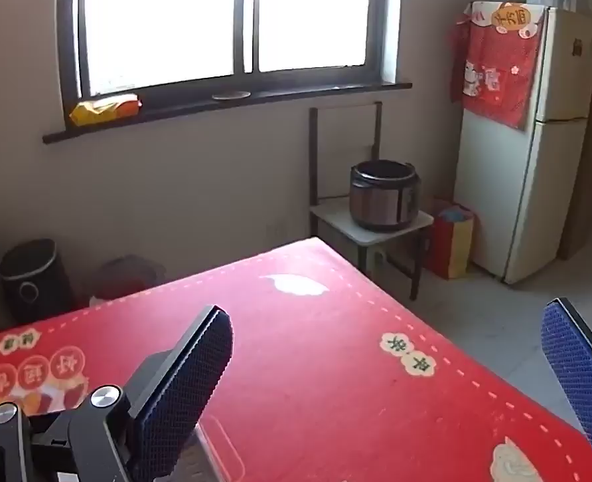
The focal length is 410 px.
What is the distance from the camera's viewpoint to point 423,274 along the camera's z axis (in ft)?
6.618

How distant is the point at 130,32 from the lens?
1.262m

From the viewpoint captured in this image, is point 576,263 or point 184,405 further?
point 576,263

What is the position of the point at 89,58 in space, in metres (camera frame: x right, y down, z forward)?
(-0.769, -0.606, 1.231)

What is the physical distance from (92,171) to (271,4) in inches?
37.08

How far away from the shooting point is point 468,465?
43.1 centimetres

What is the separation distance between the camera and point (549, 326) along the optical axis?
0.341 ft

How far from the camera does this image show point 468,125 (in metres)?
1.792

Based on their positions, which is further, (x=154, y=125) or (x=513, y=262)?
(x=513, y=262)

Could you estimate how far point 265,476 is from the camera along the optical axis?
0.452m

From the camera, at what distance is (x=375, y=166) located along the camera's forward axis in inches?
62.81

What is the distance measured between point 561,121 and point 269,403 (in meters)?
1.694

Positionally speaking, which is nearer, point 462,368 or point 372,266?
point 462,368

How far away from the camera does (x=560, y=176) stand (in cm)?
165.4

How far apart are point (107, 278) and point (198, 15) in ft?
3.319

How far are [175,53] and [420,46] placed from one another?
111.4cm

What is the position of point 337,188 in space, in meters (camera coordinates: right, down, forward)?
(0.186, -0.236, 1.835)

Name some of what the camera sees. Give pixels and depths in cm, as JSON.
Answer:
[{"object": "rice cooker", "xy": [383, 195], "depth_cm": 146.7}, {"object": "fridge", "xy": [529, 145], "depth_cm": 151.3}]
